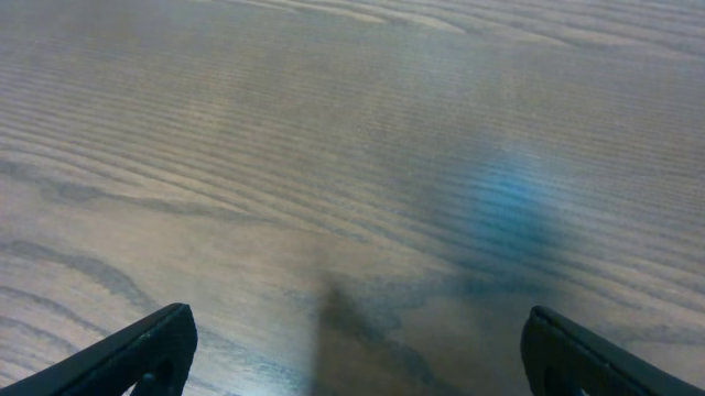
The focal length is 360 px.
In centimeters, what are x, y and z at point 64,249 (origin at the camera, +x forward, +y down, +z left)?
(20.8, 2.9, 17.1)

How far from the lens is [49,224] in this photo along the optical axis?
216 mm

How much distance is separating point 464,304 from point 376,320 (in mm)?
44

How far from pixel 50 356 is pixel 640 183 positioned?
0.328 m

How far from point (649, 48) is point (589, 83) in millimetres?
56

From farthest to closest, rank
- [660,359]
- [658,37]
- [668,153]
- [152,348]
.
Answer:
[658,37], [668,153], [660,359], [152,348]

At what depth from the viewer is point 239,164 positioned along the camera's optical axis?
22.6 centimetres

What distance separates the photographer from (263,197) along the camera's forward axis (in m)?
0.213

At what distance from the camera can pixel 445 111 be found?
23.3 cm

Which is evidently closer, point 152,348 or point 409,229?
point 152,348

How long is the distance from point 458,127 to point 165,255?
0.191 m

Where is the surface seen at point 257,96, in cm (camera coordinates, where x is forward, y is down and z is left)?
(25.3, -7.3, 7.0)

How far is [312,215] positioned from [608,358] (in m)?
0.158

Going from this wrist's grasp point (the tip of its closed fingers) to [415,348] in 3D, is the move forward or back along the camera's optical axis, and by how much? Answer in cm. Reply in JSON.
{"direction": "forward", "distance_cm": 7.3}

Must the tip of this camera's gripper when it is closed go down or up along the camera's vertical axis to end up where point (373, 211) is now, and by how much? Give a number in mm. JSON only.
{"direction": "up", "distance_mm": 26}

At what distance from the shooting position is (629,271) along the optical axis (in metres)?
0.176

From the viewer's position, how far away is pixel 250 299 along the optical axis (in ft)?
0.608

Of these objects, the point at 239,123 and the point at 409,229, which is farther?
the point at 239,123

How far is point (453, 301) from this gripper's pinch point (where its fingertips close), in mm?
97

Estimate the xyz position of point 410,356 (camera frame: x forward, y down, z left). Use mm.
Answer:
(167, 74, -26)

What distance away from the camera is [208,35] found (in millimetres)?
288

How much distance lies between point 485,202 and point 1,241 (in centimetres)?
28.7

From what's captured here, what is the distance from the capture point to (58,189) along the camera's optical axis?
0.748 ft

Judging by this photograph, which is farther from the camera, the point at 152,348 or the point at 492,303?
the point at 492,303

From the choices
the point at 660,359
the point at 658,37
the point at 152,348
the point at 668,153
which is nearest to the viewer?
the point at 152,348

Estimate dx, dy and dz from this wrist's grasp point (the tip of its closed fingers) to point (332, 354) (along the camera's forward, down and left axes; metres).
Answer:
(0.075, 0.041, 0.010)

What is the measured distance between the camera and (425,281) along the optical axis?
0.183 meters
